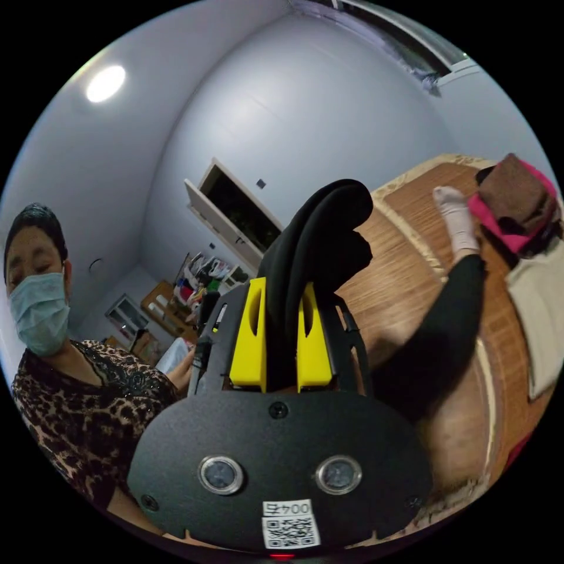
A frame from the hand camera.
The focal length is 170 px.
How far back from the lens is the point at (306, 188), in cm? Around 189.2 cm.
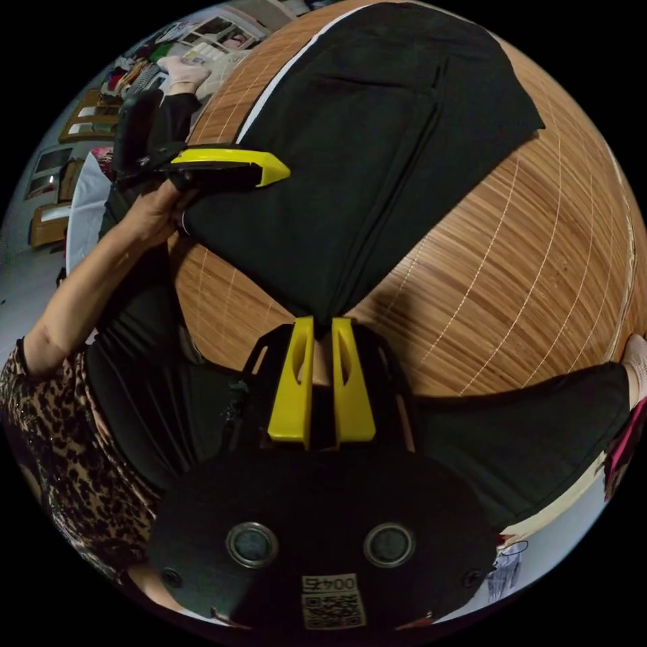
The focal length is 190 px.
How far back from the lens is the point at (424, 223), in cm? Around 14.3 cm.
